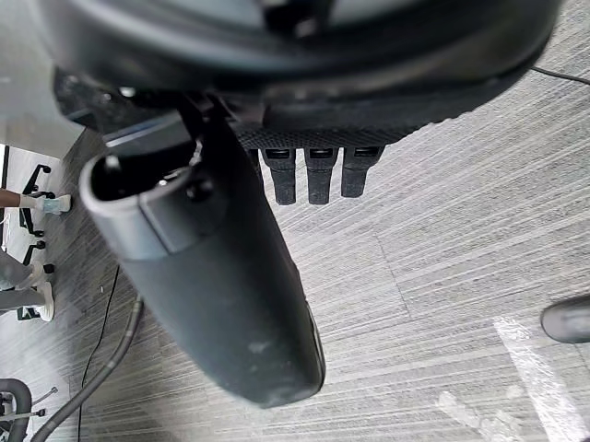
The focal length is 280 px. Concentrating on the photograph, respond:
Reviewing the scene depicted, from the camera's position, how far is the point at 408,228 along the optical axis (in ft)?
2.007

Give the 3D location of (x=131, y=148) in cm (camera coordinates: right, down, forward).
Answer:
(-3.2, -1.4, 5.2)

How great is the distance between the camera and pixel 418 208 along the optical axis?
60.4 cm

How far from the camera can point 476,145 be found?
1.812 feet

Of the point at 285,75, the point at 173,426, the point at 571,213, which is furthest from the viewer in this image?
the point at 173,426

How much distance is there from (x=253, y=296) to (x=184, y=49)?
0.045 meters

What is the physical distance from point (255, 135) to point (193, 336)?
5.5cm

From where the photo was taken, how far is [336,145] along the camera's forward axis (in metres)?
0.098

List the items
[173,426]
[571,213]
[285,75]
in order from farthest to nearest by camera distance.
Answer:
[173,426]
[571,213]
[285,75]

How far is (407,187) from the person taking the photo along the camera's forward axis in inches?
24.55

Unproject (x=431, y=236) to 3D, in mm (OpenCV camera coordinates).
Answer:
(279, 26, 583)

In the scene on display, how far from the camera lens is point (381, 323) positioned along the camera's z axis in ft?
2.043

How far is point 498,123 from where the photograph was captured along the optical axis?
1.751 feet

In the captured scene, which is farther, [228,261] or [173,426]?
[173,426]

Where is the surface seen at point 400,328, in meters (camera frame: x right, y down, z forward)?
(0.219, 0.226, 0.599)

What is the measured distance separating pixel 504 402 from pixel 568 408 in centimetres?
9.1

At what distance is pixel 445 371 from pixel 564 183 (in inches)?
15.84

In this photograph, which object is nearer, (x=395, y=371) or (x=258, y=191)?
(x=258, y=191)

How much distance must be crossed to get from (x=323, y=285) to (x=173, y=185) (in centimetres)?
69.7

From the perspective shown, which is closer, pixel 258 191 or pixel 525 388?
pixel 258 191

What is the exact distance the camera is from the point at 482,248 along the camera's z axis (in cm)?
53.0

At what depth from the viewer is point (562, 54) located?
1.559 ft

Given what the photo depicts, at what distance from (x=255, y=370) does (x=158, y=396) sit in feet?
4.211
